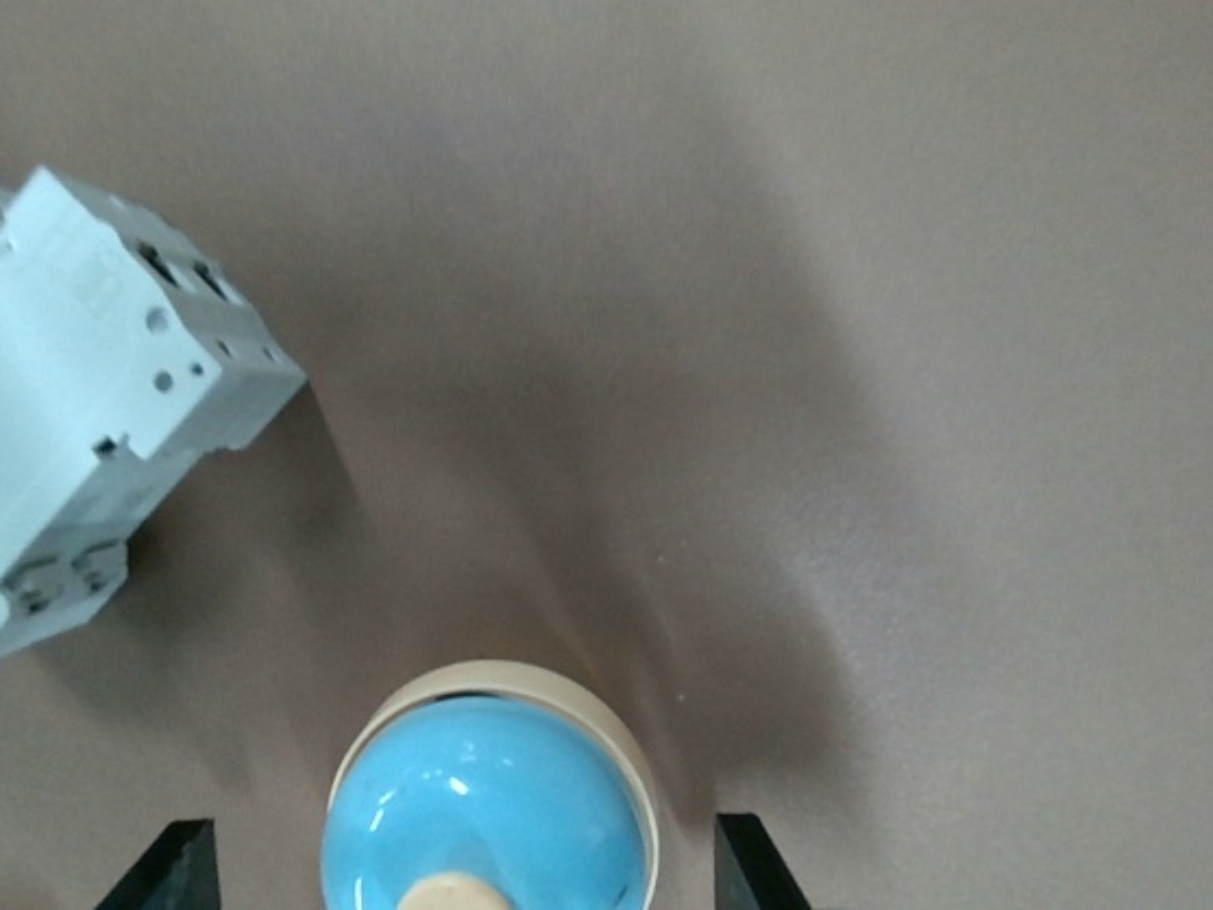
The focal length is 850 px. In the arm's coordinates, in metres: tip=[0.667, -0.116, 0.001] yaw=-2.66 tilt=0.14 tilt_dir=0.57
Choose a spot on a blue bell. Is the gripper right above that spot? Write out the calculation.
Blue bell: pixel (484, 858)
Spot straight below the gripper: (465, 830)
Offset right in the image ≈ 0.009 m
Offset up in the image ≈ 0.011 m (measured in the arm's xy plane; from this camera angle, the point appears below the landing spot)
Image right, in the arm's axes = (cos(yaw), sin(yaw)) = (cos(-2.66), sin(-2.66)) = (-0.886, -0.463)
Image up, in the arm's axes = (-sin(yaw), cos(yaw)) = (0.463, -0.886)
Move = offset right × image right + offset up × image up = 0.009 × (-0.886, -0.463) + 0.011 × (0.463, -0.886) = (-0.003, -0.014) m
New position = tip + move = (0.667, -0.116) + (-0.003, -0.014) = (0.664, -0.130) m
Distance to move = √((-0.003)² + (-0.014)²) = 0.014 m
Lined up (within 0.02 m)? 0.014 < 0.02, so yes
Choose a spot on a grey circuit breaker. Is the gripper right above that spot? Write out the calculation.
Grey circuit breaker: pixel (18, 410)
Spot straight below the gripper: (465, 830)
Offset right in the image ≈ -0.065 m
Offset up in the image ≈ 0.081 m
Image right, in the arm's axes = (cos(yaw), sin(yaw)) = (cos(-2.66), sin(-2.66)) = (-0.886, -0.463)
Image up, in the arm's axes = (-sin(yaw), cos(yaw)) = (0.463, -0.886)
Move = offset right × image right + offset up × image up = -0.065 × (-0.886, -0.463) + 0.081 × (0.463, -0.886) = (0.095, -0.042) m
New position = tip + move = (0.667, -0.116) + (0.095, -0.042) = (0.762, -0.158) m
Distance to move = √(0.095² + (-0.042)²) = 0.104 m
Lined up (within 0.02 m)? 0.104 ≥ 0.02, so no
